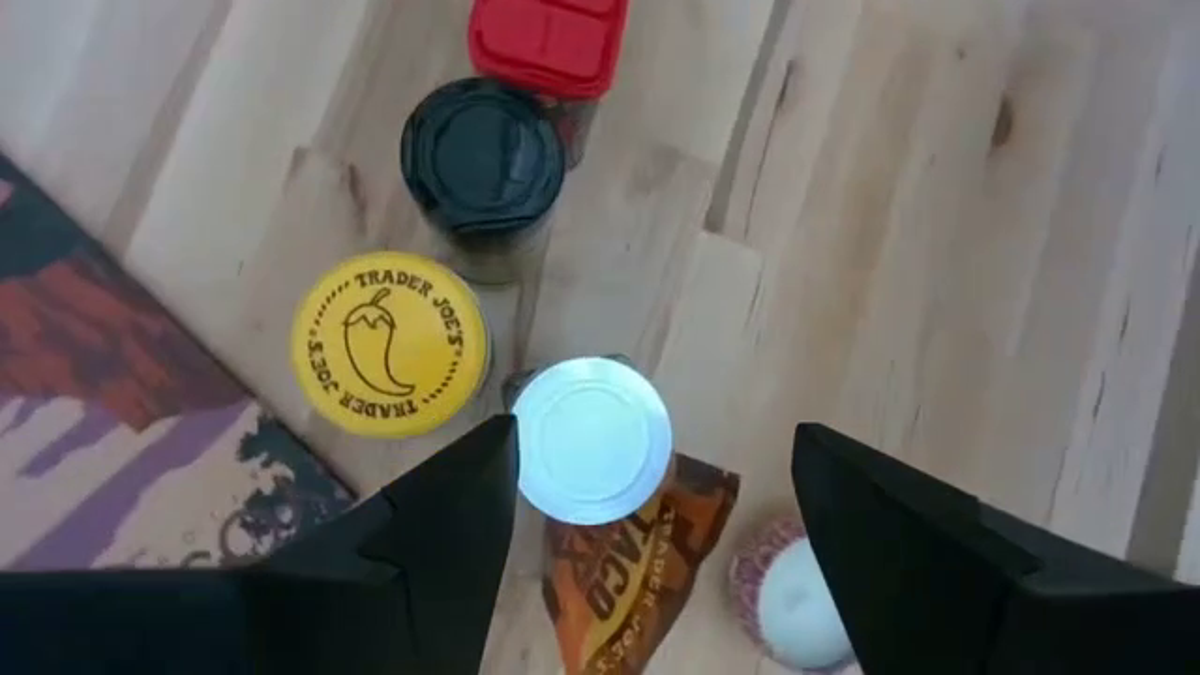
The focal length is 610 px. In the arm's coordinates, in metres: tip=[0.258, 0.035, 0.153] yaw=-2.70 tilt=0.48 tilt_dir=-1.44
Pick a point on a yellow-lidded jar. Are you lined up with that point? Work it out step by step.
Yellow-lidded jar: at (389, 329)
Where the gripper would land: (610, 429)
Offset right in the image ≈ -0.057 m
Offset up in the image ≈ 0.025 m
Image right, in the arm's axes = (cos(yaw), sin(yaw)) = (cos(-2.70), sin(-2.70)) = (-0.904, -0.427)
Image up, in the arm's axes = (-sin(yaw), cos(yaw)) = (0.427, -0.904)
Move = offset right × image right + offset up × image up = -0.057 × (-0.904, -0.427) + 0.025 × (0.427, -0.904) = (0.062, 0.002) m
Goal = tip + move = (0.258, 0.035) + (0.062, 0.002) = (0.320, 0.037) m
Length of the move = √(0.062² + 0.002²) = 0.062 m
Lined up (within 0.02 m)? 0.062 ≥ 0.02, so no
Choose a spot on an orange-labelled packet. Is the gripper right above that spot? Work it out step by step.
Orange-labelled packet: at (623, 565)
Where the gripper would land: (610, 429)
Offset right in the image ≈ 0.009 m
Offset up in the image ≈ -0.043 m
Image right, in the arm's axes = (cos(yaw), sin(yaw)) = (cos(-2.70), sin(-2.70)) = (-0.904, -0.427)
Image up, in the arm's axes = (-sin(yaw), cos(yaw)) = (0.427, -0.904)
Move = offset right × image right + offset up × image up = 0.009 × (-0.904, -0.427) + (-0.043) × (0.427, -0.904) = (-0.026, 0.035) m
Goal = tip + move = (0.258, 0.035) + (-0.026, 0.035) = (0.232, 0.070) m
Length of the move = √((-0.026)² + 0.035²) = 0.044 m
Lined up (within 0.02 m)? 0.044 ≥ 0.02, so no
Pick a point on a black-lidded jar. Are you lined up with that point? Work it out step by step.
Black-lidded jar: at (480, 147)
Where the gripper would land: (610, 429)
Offset right in the image ≈ -0.035 m
Offset up in the image ≈ 0.075 m
Image right, in the arm's axes = (cos(yaw), sin(yaw)) = (cos(-2.70), sin(-2.70)) = (-0.904, -0.427)
Image up, in the arm's axes = (-sin(yaw), cos(yaw)) = (0.427, -0.904)
Move = offset right × image right + offset up × image up = -0.035 × (-0.904, -0.427) + 0.075 × (0.427, -0.904) = (0.064, -0.053) m
Goal = tip + move = (0.258, 0.035) + (0.064, -0.053) = (0.322, -0.018) m
Length of the move = √(0.064² + (-0.053)²) = 0.083 m
Lined up (within 0.02 m)? 0.083 ≥ 0.02, so no
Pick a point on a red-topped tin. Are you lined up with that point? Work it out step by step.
Red-topped tin: at (544, 44)
Where the gripper would land: (610, 429)
Offset right in the image ≈ -0.017 m
Offset up in the image ≈ 0.120 m
Image right, in the arm's axes = (cos(yaw), sin(yaw)) = (cos(-2.70), sin(-2.70)) = (-0.904, -0.427)
Image up, in the arm's axes = (-sin(yaw), cos(yaw)) = (0.427, -0.904)
Move = offset right × image right + offset up × image up = -0.017 × (-0.904, -0.427) + 0.120 × (0.427, -0.904) = (0.067, -0.101) m
Goal = tip + move = (0.258, 0.035) + (0.067, -0.101) = (0.325, -0.066) m
Length of the move = √(0.067² + (-0.101)²) = 0.121 m
Lined up (within 0.02 m)? 0.121 ≥ 0.02, so no
